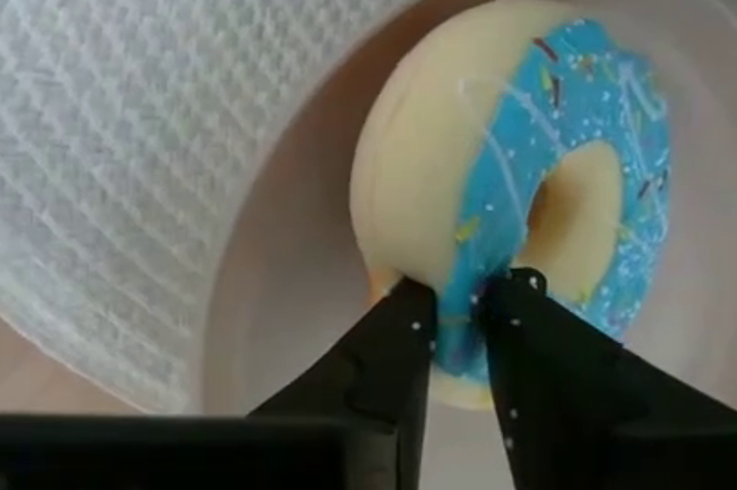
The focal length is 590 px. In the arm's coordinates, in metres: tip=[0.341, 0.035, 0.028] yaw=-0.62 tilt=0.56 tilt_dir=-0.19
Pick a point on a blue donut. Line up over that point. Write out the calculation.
Blue donut: pixel (527, 189)
Where the gripper would land: (364, 264)
Gap right in the picture ≈ 0.011 m
Gap up in the picture ≈ 0.020 m
Picture right, in the arm's axes = (cos(yaw), sin(yaw)) = (cos(-0.62), sin(-0.62)) = (0.814, -0.581)
Picture up, in the arm's axes = (-sin(yaw), cos(yaw)) = (0.581, 0.814)
Move = gap right × picture right + gap up × picture up = 0.011 × (0.814, -0.581) + 0.020 × (0.581, 0.814) = (0.021, 0.010) m
Target = tip + move = (0.341, 0.035) + (0.021, 0.010) = (0.362, 0.045) m
Length of the move = √(0.021² + 0.010²) = 0.023 m
Lined up to begin with (within 0.02 m)? 0.023 ≥ 0.02, so no
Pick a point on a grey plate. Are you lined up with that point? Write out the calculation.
Grey plate: pixel (269, 225)
Where the gripper would land: (364, 264)
Gap right in the picture ≈ -0.025 m
Gap up in the picture ≈ 0.013 m
Picture right, in the arm's axes = (cos(yaw), sin(yaw)) = (cos(-0.62), sin(-0.62)) = (0.814, -0.581)
Picture up, in the arm's axes = (-sin(yaw), cos(yaw)) = (0.581, 0.814)
Move = gap right × picture right + gap up × picture up = -0.025 × (0.814, -0.581) + 0.013 × (0.581, 0.814) = (-0.013, 0.025) m
Target = tip + move = (0.341, 0.035) + (-0.013, 0.025) = (0.328, 0.060) m
Length of the move = √((-0.013)² + 0.025²) = 0.028 m
Lined up (within 0.02 m)? 0.028 ≥ 0.02, so no
